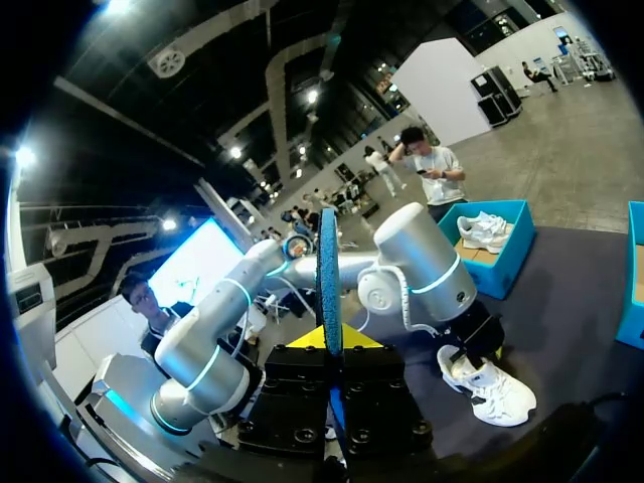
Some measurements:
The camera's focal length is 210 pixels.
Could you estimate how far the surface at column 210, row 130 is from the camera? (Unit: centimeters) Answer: 422 centimeters
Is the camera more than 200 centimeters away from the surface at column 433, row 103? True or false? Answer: true
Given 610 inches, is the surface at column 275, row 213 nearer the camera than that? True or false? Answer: true
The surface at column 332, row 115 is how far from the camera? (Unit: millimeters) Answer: 6825 millimeters
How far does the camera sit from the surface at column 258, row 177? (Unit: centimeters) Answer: 676 centimeters
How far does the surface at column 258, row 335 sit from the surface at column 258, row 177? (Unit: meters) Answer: 5.21 meters
